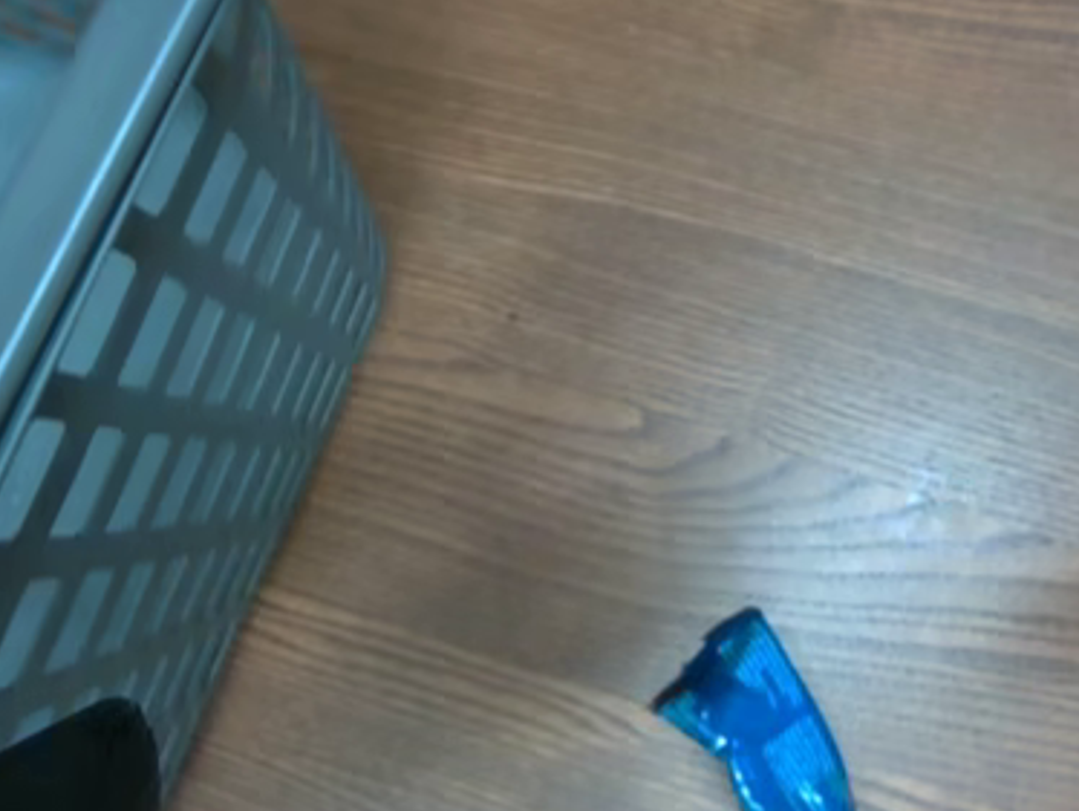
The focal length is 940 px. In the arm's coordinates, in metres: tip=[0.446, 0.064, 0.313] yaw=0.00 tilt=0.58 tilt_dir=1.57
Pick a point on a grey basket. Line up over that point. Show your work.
Grey basket: at (47, 252)
Going straight down, the gripper lands at: (627, 587)
Gap right in the picture ~ -0.095 m
Gap up in the picture ~ 0.067 m
Picture right, in the arm's axes = (cos(yaw), sin(yaw)) = (cos(0.00), sin(0.00)) = (1.000, 0.000)
Picture up, in the arm's axes = (-sin(yaw), cos(yaw)) = (0.000, 1.000)
Move = gap right * picture right + gap up * picture up = -0.095 * (1.000, 0.000) + 0.067 * (0.000, 1.000) = (-0.095, 0.067) m
Goal = tip + move = (0.446, 0.064) + (-0.095, 0.067) = (0.351, 0.131) m
Length of the move = sqrt((-0.095)**2 + 0.067**2) = 0.116 m
Lined up already (within 0.02 m)? 0.116 >= 0.02, so no
